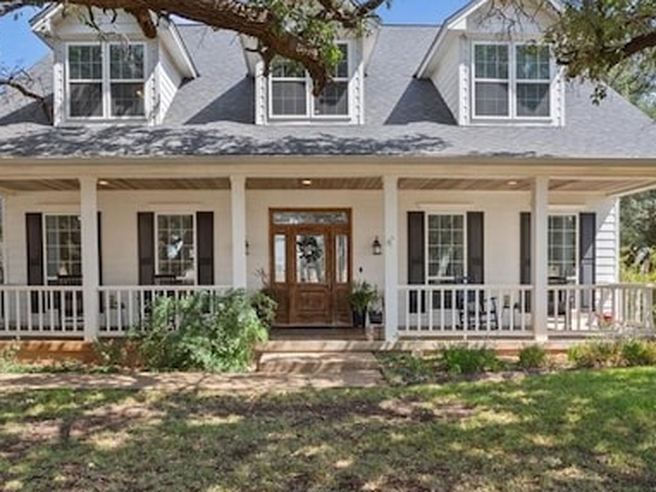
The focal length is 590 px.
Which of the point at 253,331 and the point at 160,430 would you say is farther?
the point at 253,331

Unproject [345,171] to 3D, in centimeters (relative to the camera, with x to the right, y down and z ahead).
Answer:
(28, -123, 998)

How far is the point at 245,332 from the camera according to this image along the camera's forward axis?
9.11m

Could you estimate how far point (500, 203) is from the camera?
521 inches

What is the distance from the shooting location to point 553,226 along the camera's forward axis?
13761 millimetres

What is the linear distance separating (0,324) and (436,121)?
921 centimetres

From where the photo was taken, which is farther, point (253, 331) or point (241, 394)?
point (253, 331)

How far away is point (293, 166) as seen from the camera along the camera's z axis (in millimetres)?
9757

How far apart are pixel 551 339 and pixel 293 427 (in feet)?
20.5

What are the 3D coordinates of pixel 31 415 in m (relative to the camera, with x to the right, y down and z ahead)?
(-3.21, 1.84, 6.25)

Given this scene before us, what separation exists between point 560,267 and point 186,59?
30.6 feet

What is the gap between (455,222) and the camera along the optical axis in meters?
13.2

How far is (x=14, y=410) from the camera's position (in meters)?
6.46

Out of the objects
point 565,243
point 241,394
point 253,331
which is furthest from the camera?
point 565,243

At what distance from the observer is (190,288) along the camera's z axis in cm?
1002

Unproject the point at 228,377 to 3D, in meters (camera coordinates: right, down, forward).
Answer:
(-1.44, 1.89, 8.38)

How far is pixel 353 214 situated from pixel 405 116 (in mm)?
2293

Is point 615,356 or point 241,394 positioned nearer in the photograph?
point 241,394

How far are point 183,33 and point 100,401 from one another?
425 inches

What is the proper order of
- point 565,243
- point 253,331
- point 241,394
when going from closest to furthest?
point 241,394 < point 253,331 < point 565,243

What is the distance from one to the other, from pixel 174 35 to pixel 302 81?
8.57 ft

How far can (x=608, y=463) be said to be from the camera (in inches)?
186

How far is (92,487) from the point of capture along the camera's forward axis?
421cm
